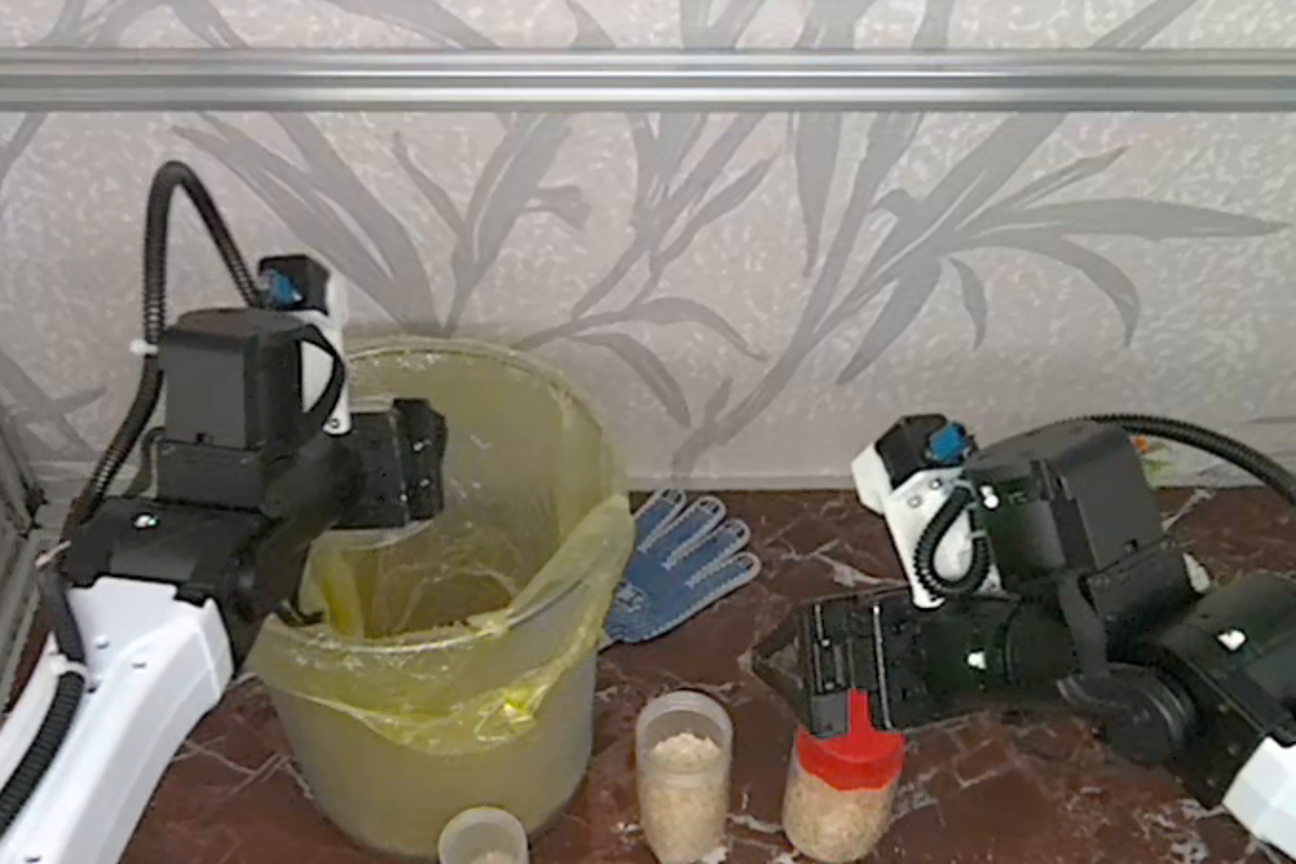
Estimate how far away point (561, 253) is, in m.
1.097
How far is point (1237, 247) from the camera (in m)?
1.100
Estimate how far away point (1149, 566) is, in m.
0.573
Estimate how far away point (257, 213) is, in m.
1.060
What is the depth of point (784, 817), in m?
0.996
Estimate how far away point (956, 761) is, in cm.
106.2
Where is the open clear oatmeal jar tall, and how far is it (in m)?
(683, 736), 0.979 m
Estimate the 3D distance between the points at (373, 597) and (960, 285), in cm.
52.4
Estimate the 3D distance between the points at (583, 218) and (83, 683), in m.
0.648
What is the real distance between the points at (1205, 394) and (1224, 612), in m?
0.746
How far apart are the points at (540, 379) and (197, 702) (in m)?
0.392
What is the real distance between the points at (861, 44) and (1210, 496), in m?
0.531
